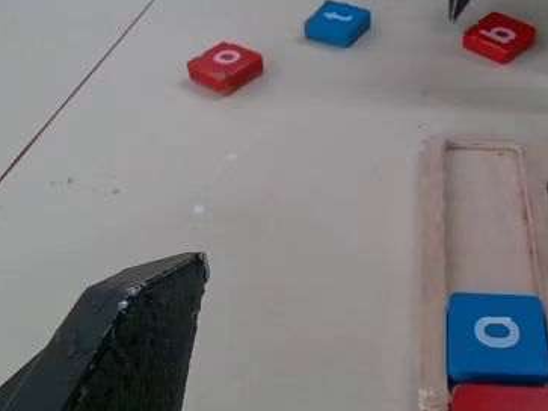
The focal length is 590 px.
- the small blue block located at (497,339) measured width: 3.2cm
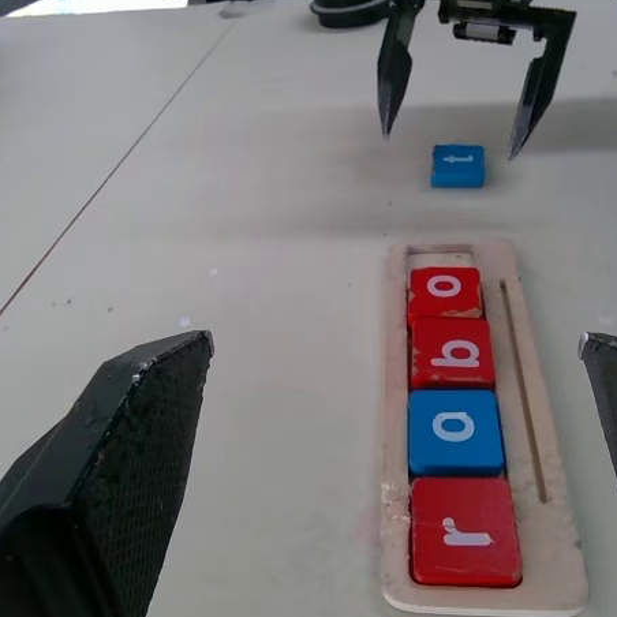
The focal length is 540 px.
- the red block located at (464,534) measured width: 3.1cm
